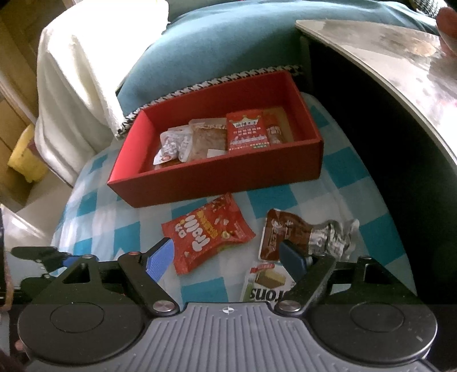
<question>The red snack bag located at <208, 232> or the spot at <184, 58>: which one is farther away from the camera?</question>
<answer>The spot at <184, 58> is further.</answer>
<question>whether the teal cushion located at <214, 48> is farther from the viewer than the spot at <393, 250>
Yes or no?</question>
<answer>Yes</answer>
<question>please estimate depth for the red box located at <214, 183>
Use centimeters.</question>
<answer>27.0 centimeters.</answer>
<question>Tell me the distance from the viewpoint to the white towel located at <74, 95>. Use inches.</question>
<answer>The camera is 12.4 inches from the white towel located at <74, 95>.</answer>
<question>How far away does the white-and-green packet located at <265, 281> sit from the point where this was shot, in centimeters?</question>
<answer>Approximately 20.1 centimeters.</answer>
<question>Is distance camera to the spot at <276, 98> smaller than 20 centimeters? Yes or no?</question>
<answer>No</answer>
